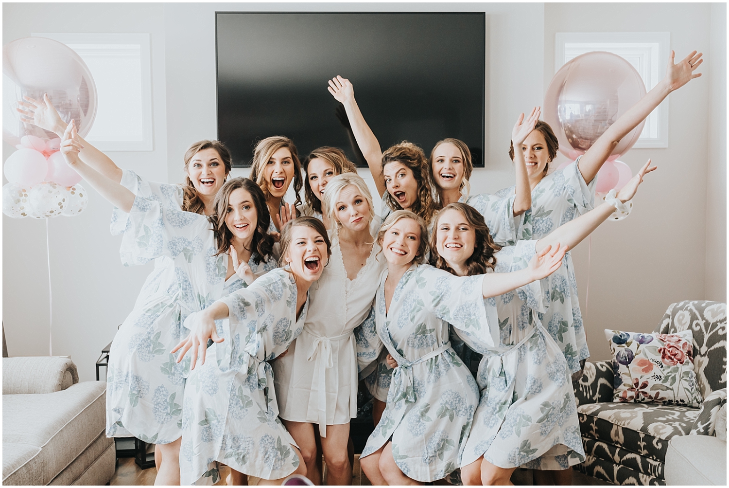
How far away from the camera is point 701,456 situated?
1.62 m

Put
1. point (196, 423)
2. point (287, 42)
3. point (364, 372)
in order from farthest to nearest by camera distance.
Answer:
point (287, 42) > point (364, 372) > point (196, 423)

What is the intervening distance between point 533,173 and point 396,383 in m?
1.11

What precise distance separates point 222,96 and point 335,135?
704 mm

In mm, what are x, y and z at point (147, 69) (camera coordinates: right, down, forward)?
(-1372, -1106, 3260)

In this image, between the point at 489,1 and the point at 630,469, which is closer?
the point at 630,469

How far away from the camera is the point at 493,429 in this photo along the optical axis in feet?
5.87

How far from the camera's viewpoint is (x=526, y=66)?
3.11 m

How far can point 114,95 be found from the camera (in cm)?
334

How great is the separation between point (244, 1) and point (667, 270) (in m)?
3.23

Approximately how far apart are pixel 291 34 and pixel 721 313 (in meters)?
2.70

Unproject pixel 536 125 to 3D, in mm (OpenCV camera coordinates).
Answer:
(751, -515, 2242)

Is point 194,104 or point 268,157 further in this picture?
point 194,104

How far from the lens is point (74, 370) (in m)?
2.45

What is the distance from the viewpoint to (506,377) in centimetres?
183

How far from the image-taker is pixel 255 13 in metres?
3.04

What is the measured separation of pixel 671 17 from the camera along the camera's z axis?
3.35 m

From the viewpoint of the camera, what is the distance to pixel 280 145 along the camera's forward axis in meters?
2.31

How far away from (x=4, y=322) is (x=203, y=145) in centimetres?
220

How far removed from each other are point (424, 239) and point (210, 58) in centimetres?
199

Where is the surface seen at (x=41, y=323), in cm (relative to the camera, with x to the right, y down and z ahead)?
(-211, 52, 336)

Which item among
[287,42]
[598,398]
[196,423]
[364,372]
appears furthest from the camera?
[287,42]
